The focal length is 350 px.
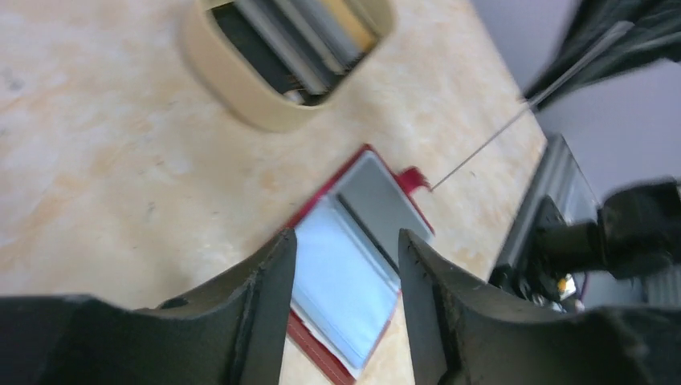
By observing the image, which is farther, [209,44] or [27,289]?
[209,44]

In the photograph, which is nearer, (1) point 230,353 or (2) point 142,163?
(1) point 230,353

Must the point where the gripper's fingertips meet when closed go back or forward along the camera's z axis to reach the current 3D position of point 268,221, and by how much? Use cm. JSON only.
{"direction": "forward", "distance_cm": 7.1}

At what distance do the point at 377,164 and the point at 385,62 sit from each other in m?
0.133

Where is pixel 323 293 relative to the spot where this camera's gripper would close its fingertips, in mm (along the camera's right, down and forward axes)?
(-14, 44, 68)

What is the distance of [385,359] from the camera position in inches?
9.69

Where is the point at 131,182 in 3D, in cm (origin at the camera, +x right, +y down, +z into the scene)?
(-11.0, -0.5, 17.7)

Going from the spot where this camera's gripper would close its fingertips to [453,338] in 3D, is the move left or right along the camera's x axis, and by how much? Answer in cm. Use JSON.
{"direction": "right", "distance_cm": 2.2}

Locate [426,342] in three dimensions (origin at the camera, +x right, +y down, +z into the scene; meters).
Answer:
(0.022, 0.040, 0.093)

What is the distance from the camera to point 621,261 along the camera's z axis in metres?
0.354

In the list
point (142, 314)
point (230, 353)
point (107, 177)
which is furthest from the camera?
point (107, 177)

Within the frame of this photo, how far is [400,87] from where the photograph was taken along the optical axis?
35.9 cm

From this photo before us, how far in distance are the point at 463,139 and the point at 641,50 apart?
24.8cm

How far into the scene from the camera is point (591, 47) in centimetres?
13.9

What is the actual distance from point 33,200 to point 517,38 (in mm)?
700

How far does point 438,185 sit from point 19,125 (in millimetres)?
312

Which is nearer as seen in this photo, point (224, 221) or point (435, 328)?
point (435, 328)

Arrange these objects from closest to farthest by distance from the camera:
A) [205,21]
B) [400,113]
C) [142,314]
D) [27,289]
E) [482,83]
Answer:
1. [142,314]
2. [27,289]
3. [205,21]
4. [400,113]
5. [482,83]

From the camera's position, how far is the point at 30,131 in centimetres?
15.6

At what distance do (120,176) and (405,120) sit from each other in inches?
9.94

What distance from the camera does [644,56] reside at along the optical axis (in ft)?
0.542

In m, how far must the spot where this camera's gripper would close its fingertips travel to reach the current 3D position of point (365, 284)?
0.103

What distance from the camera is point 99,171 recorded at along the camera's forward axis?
16.9cm

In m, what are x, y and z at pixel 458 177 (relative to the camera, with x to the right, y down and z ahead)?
(0.122, -0.016, 0.379)

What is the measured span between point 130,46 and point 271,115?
87 mm

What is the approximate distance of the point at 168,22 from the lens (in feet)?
0.707

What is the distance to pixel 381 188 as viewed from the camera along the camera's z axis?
27.7cm
